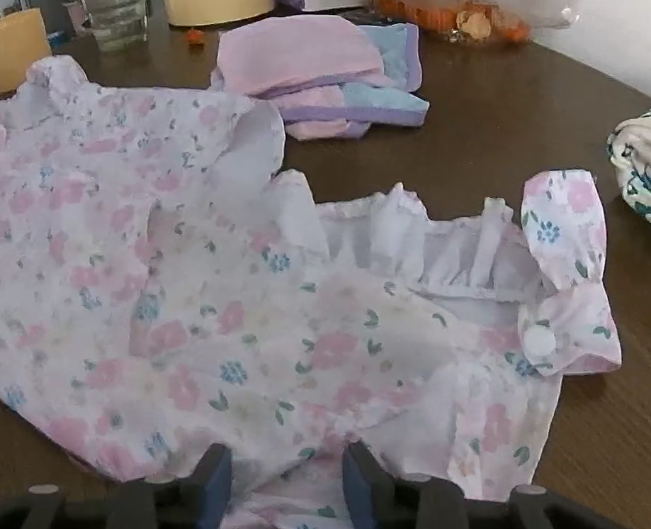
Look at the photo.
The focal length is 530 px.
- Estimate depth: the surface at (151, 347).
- 20.3 cm.
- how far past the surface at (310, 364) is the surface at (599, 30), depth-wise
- 29.7 cm.
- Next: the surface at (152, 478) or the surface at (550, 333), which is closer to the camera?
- The surface at (152, 478).
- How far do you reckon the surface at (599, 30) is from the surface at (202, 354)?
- 54.7 cm.
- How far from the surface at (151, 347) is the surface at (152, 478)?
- 6.0 cm.
